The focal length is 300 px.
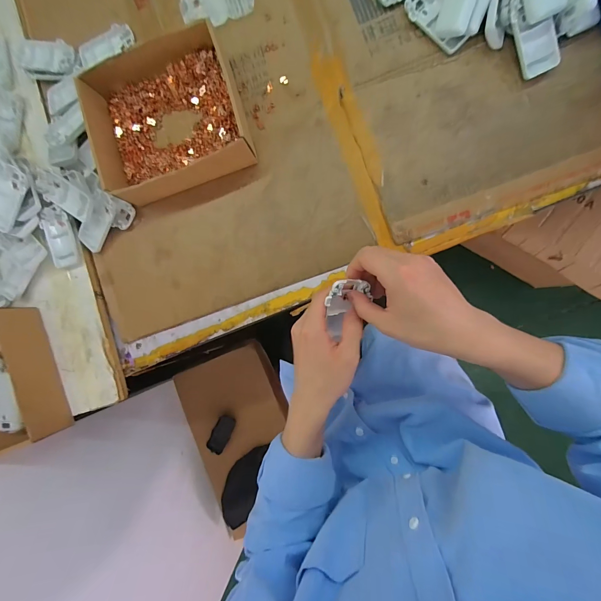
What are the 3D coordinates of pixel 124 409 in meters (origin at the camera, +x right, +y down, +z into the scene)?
(-0.399, 0.247, 0.687)

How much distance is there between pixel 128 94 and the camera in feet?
1.498

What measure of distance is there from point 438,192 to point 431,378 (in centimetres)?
27.4

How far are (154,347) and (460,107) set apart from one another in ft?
1.862

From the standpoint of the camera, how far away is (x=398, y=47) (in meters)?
0.415

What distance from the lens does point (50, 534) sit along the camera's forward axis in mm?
519

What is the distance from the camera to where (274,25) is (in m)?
0.445

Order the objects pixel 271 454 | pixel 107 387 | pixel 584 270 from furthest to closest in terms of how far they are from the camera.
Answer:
1. pixel 584 270
2. pixel 107 387
3. pixel 271 454

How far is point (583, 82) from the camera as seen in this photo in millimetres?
383

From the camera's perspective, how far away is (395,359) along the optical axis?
0.482m

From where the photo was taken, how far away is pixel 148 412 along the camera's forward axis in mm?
737

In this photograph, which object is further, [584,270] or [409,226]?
[584,270]

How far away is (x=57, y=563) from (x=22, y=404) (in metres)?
0.326

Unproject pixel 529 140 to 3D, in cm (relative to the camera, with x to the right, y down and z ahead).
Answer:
(29.9, -20.9, 39.5)

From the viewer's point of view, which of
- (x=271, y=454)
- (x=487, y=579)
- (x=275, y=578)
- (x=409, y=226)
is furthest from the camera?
(x=409, y=226)

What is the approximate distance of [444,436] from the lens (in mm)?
384

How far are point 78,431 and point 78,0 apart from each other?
0.755m

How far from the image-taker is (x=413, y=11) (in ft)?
1.319

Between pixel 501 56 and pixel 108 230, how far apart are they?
612 mm

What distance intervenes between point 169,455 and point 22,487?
1.001ft

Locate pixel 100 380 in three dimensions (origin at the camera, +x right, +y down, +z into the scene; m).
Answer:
(-0.308, 0.124, 0.467)

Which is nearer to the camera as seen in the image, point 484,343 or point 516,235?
point 484,343

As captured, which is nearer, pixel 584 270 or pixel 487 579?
pixel 487 579
